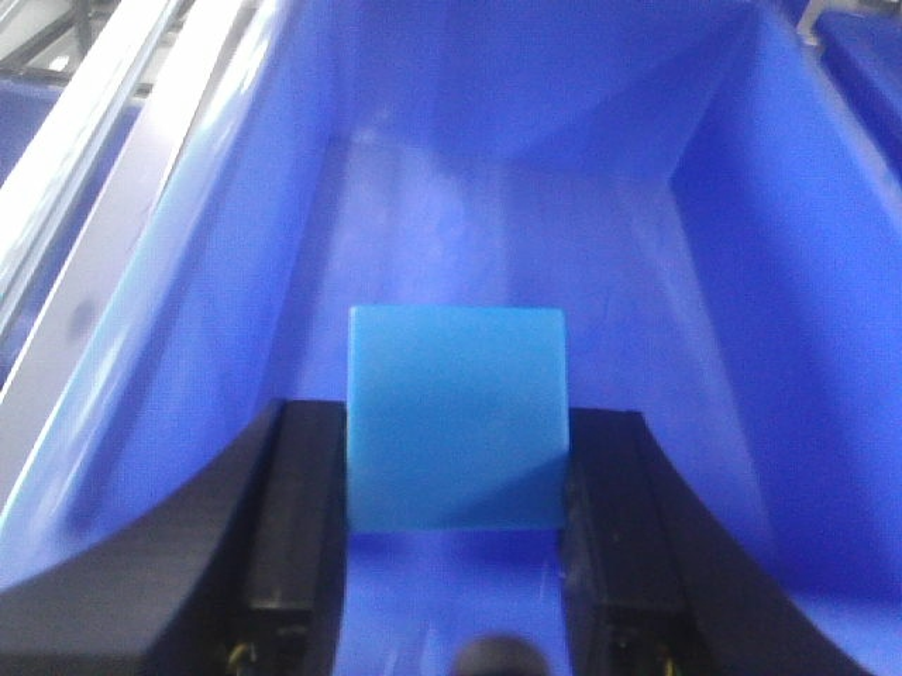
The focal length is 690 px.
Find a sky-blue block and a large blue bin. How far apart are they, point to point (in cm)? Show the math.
Sky-blue block: at (458, 433), depth ≈ 10.6 cm
Large blue bin: at (653, 169), depth ≈ 61.1 cm
Offset across the image ≈ 23.4 cm
Depth offset = 61.1 - 10.6 = 50.5 cm
Straight-line distance = √(offset across the image² + depth offset²) = √(23.4² + 50.5²) = 55.7 cm
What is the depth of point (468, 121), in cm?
57.9
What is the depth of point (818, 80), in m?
0.429
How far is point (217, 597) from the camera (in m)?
0.073
